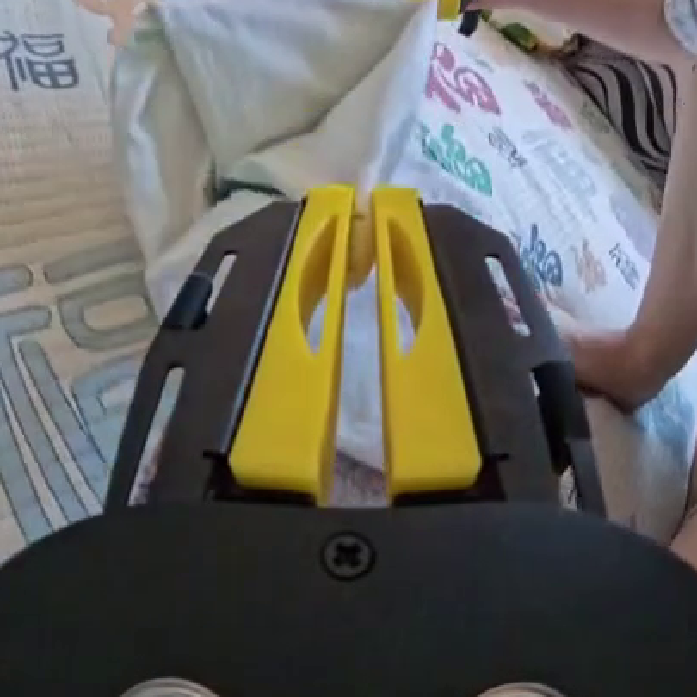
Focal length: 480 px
Quick one: depth of the spot at pixel (532, 105), in mm? -> 655 millimetres
How far away from the viewer does the spot at pixel (489, 417) sit, in mm? -> 74 millimetres
Give me the depth of the spot at pixel (441, 241). Measure in mm. -> 99 millimetres
I need to know which of the spot at pixel (250, 443) and the spot at pixel (561, 80) is farther from the camera. -> the spot at pixel (561, 80)
Need depth of the spot at pixel (271, 453) from the camera. Measure in mm. -> 72 millimetres
In this picture, how far from the camera is the spot at pixel (560, 396), in mm? -> 77 millimetres
The spot at pixel (271, 453) and the spot at pixel (250, 443): distance, in mm? -> 4 millimetres
